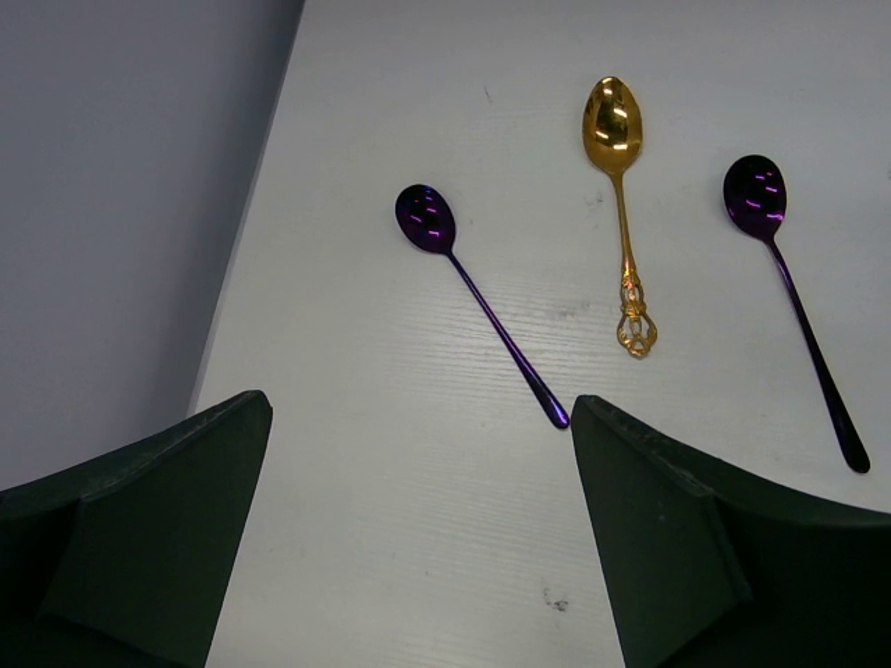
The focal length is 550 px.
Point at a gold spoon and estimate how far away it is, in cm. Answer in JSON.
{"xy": [610, 125], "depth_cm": 38.4}
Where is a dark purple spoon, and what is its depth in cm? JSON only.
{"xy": [425, 216], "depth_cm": 39.7}
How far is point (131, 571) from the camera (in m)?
0.085
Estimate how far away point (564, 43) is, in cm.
44.0
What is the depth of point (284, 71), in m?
0.514
